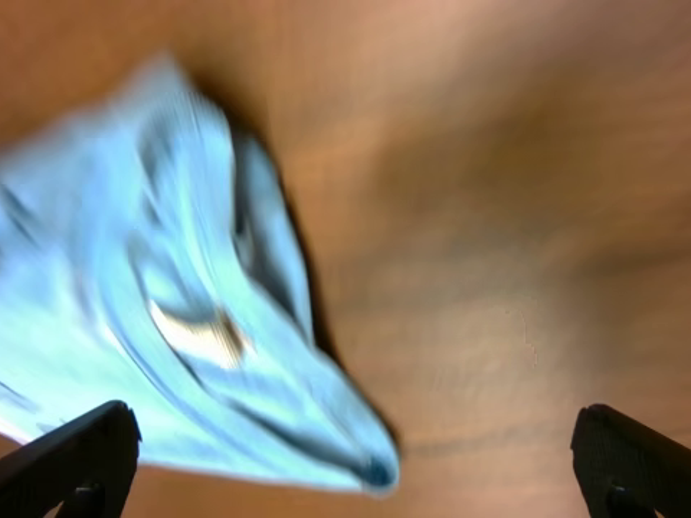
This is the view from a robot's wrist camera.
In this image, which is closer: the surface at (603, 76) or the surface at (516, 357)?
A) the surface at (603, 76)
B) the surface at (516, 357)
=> A) the surface at (603, 76)
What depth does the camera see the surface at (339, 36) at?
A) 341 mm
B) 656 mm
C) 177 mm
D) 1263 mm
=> C) 177 mm
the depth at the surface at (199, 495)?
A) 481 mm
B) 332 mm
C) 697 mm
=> B) 332 mm
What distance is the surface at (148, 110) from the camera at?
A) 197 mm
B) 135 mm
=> A) 197 mm
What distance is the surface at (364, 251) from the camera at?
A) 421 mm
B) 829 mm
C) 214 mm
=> C) 214 mm
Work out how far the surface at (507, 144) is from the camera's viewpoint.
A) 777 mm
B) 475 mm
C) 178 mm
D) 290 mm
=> C) 178 mm
